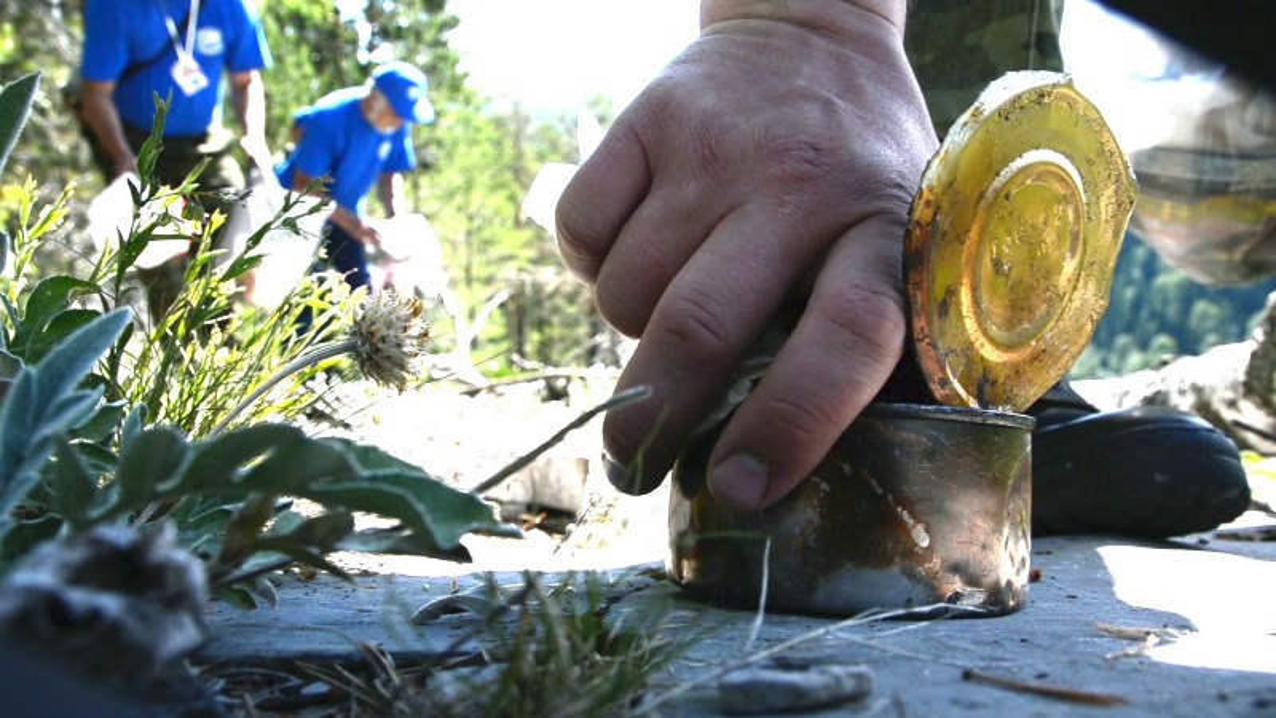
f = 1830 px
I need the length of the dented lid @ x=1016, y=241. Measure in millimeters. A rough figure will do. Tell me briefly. Around 101 millimetres long.
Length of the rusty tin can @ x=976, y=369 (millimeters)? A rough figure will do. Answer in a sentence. I make the rusty tin can @ x=976, y=369 about 165 millimetres.
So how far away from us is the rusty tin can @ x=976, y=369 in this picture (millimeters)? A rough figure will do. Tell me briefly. 540 millimetres or so.
